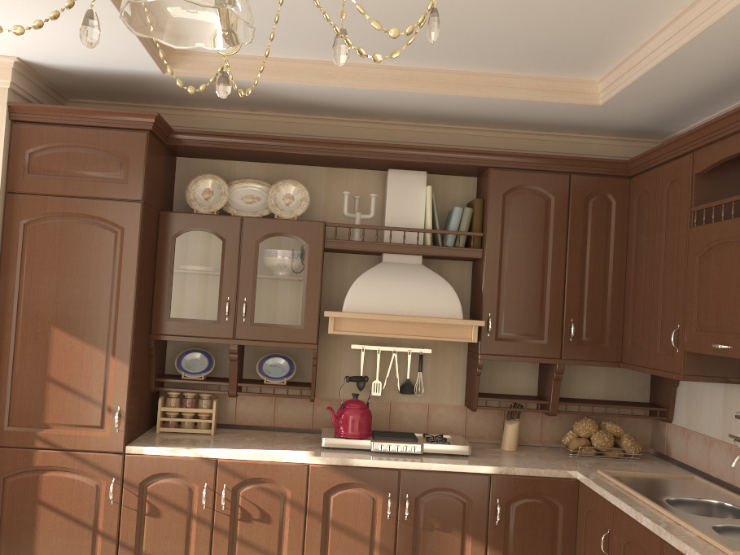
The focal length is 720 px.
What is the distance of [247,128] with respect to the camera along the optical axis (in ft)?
12.5

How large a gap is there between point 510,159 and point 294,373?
4.97 feet

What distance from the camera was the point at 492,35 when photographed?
2837 mm

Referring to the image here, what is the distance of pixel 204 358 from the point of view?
3648mm

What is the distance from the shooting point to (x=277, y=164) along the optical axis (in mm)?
3824

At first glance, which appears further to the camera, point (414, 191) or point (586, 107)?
point (414, 191)

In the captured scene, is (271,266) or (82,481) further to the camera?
(271,266)

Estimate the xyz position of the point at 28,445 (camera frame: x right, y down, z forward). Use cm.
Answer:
(-149, 73, 311)

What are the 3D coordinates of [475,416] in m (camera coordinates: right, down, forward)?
(0.55, 0.73, 3.83)

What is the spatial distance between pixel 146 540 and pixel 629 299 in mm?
2501

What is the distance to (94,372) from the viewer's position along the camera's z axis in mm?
3146

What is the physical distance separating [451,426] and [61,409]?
192 cm

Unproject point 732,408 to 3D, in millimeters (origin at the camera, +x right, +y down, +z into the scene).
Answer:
(1559, 563, 3149)

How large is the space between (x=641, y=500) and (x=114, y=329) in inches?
90.0

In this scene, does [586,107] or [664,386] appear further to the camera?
[664,386]

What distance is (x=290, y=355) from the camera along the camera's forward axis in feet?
12.4

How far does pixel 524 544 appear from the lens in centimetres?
323

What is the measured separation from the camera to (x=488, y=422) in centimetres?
383

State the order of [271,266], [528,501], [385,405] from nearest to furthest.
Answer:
1. [528,501]
2. [271,266]
3. [385,405]

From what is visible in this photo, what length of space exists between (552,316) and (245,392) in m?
1.56

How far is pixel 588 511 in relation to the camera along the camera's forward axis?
313cm

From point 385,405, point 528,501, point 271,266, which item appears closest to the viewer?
point 528,501

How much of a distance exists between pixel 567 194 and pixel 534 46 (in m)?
0.90
